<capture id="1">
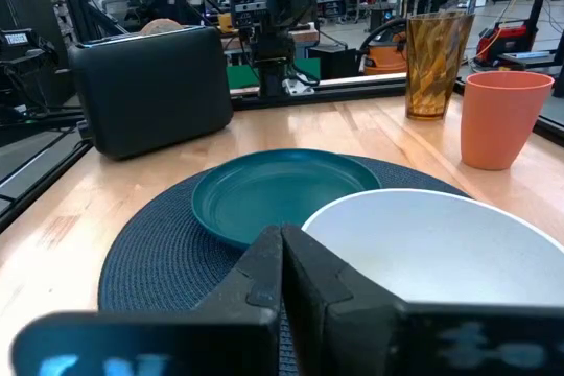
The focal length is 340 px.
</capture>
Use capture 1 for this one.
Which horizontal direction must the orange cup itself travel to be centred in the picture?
left
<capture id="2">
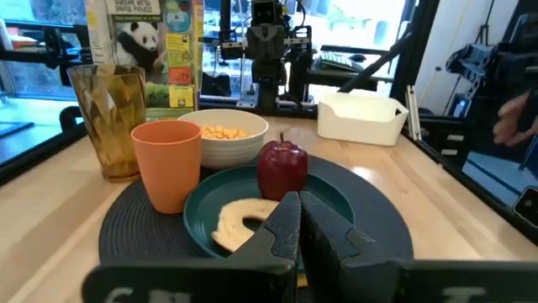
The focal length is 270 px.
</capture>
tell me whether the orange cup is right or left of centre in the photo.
left
